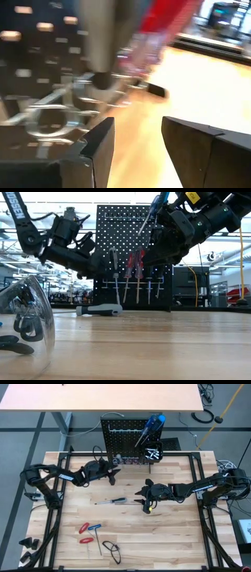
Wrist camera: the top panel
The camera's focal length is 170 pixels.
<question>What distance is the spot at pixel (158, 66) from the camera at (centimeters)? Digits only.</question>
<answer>43.8</answer>
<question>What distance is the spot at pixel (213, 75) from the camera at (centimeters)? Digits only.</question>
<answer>41.9</answer>
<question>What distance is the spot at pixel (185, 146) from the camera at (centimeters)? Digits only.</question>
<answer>7.3</answer>
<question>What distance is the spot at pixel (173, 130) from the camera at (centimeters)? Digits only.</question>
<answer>8.7</answer>
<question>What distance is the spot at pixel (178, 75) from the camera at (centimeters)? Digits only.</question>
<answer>40.6</answer>
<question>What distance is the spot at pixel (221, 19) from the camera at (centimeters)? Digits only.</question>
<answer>284.9</answer>
